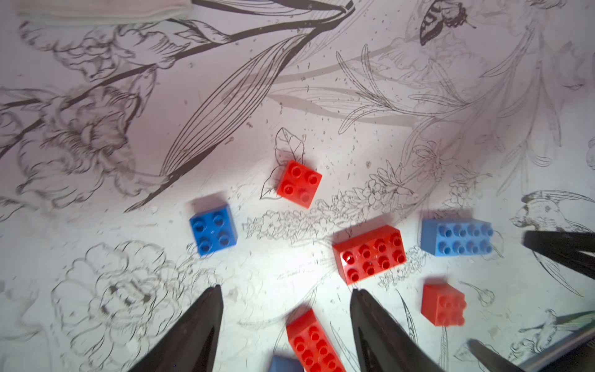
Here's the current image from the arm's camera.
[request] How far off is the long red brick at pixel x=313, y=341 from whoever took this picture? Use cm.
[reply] Somewhere near 19.3 centimetres.
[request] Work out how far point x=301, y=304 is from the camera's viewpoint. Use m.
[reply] About 0.212 metres from the camera.
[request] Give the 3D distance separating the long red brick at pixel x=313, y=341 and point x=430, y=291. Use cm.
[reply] Close to 13.6 centimetres.
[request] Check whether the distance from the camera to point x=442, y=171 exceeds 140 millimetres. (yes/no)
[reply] yes
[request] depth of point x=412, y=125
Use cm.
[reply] 21.6 centimetres.
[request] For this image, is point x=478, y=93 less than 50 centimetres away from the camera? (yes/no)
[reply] yes
